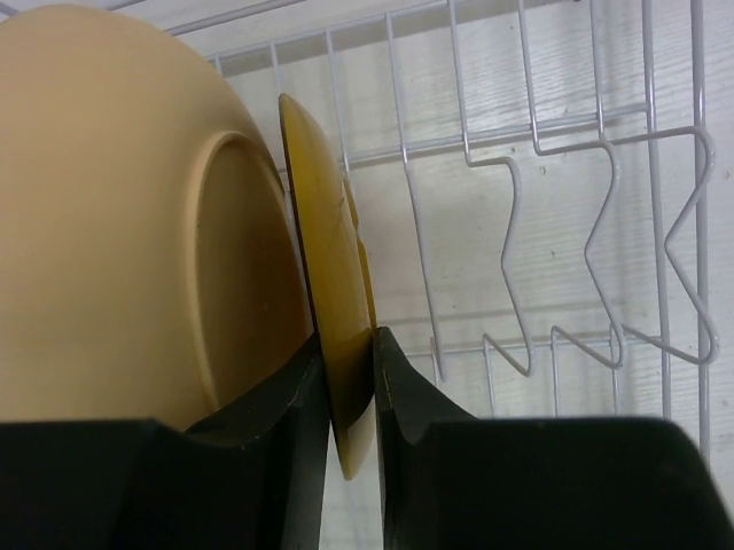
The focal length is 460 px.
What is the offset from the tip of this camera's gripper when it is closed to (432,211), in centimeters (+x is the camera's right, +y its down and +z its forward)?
(4.0, -5.6, 9.7)

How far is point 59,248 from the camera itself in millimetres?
76

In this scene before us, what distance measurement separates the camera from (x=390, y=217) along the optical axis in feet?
0.827

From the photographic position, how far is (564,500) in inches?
1.17

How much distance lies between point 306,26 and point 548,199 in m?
0.157

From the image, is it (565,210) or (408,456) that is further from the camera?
(565,210)

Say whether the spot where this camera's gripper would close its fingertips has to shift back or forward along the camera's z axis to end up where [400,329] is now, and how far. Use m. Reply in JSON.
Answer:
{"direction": "forward", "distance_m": 0.115}

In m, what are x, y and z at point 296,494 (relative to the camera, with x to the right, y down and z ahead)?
(-0.012, 0.035, 0.073)

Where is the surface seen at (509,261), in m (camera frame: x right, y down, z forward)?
(0.076, -0.009, 0.244)

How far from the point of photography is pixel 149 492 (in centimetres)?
3.3

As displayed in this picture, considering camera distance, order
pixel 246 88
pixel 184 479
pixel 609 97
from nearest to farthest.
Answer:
pixel 184 479, pixel 609 97, pixel 246 88

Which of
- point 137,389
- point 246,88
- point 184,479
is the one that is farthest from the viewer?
point 246,88

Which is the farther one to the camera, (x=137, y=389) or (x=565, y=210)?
(x=565, y=210)

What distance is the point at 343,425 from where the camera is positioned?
0.385 ft

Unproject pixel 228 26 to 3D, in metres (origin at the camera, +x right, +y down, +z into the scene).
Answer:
(-0.078, -0.139, 0.248)

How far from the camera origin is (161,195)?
0.303ft

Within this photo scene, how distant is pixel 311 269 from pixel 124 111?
0.174ft

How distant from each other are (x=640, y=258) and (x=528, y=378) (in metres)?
0.087

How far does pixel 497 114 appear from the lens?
22.9 centimetres

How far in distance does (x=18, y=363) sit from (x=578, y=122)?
0.776 ft

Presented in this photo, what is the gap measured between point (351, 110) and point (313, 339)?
16.1 centimetres

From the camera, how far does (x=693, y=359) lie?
0.234m

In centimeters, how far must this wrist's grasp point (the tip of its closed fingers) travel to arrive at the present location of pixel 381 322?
11.7

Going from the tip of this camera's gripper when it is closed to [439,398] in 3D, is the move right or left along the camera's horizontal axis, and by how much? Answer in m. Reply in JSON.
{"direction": "right", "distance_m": 0.019}

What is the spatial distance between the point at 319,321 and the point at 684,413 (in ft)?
0.751

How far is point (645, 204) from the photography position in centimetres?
22.3

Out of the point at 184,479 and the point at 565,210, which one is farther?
the point at 565,210
